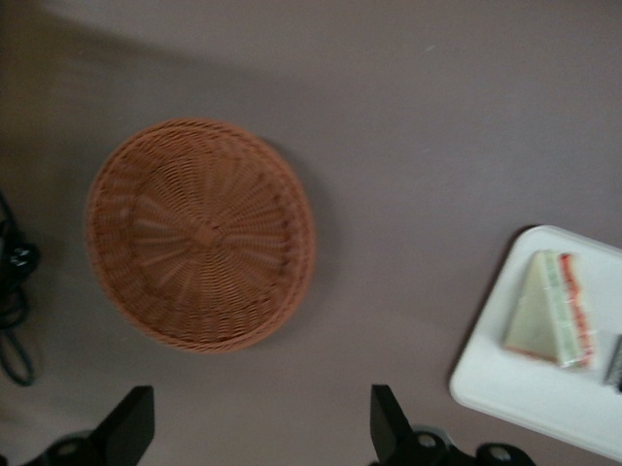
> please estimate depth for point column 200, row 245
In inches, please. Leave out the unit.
19.8
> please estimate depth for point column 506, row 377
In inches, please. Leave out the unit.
20.0
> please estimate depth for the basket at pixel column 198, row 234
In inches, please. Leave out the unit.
19.7
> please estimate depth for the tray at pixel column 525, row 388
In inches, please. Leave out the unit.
20.0
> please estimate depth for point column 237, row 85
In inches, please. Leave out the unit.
19.0
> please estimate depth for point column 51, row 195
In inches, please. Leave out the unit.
20.7
